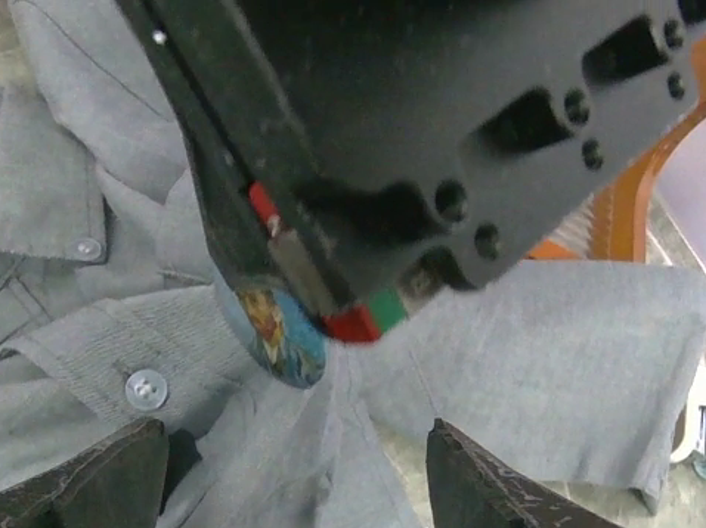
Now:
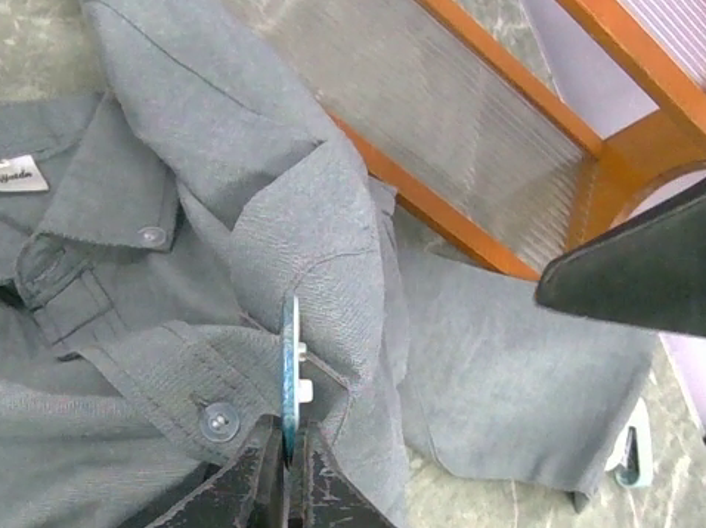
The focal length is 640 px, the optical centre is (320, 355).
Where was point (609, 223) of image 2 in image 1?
[638, 182]
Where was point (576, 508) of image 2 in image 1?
[649, 508]
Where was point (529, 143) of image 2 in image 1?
hidden
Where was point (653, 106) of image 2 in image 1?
hidden
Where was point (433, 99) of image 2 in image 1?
hidden
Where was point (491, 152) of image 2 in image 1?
hidden
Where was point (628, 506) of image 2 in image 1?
out of view
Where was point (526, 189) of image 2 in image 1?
hidden
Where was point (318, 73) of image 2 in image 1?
hidden
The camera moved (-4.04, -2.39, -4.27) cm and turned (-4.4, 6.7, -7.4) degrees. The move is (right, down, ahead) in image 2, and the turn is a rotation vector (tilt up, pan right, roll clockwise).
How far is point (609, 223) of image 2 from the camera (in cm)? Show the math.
Same point in image 1: (638, 182)
Lens distortion: small
Corrected for the turn = (638, 182) rotated by (4.4, -6.7, 7.4) degrees = (577, 175)
Parallax in y = 175 − 223 = -48 px
Pixels from centre = 175 − 355 = -180 px
Depth = (focal length × move down − pixels from centre × move ahead) ÷ parallax = (640 × (-2.39) − (-180) × (-4.27)) ÷ (-48) = (-1529.6 − 768.6) ÷ (-48) = -2298.2 ÷ (-48) = 47.9 cm
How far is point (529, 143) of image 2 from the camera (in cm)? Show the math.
Same point in image 1: hidden, so can't triangulate
Depth by eye ≈ 50.6 cm
